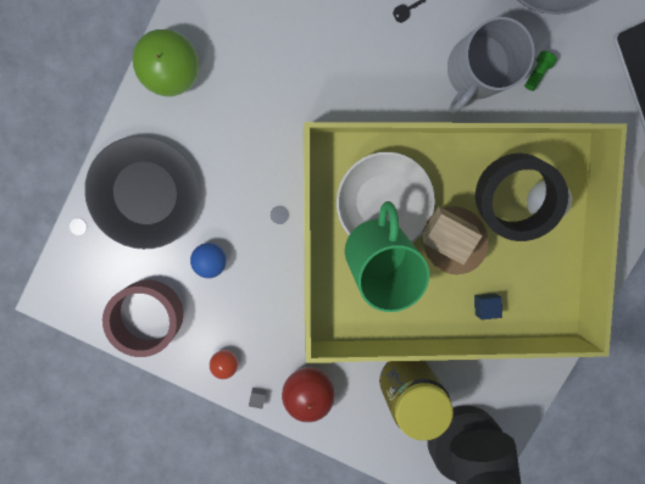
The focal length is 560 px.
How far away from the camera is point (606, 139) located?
28.72 inches

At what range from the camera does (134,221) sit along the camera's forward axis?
74.6 centimetres

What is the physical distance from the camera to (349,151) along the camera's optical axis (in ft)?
2.468

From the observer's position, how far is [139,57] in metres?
0.664

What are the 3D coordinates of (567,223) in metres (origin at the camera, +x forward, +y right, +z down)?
(0.780, 0.343, -0.025)

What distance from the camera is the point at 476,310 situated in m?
0.780

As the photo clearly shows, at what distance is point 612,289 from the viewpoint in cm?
71.9

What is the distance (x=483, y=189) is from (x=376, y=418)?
36.3 centimetres

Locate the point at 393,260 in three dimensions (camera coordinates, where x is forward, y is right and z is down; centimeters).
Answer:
(73.2, 9.3, 2.5)

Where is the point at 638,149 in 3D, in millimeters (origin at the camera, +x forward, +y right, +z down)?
(776, 438, -128)

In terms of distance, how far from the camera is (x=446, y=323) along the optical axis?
78.7cm

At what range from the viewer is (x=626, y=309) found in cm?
165.9

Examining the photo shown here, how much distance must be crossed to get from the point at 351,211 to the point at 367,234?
0.084 metres

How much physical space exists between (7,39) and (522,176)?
4.522 feet

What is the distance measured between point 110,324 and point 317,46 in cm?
45.0

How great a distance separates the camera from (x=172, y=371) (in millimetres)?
776
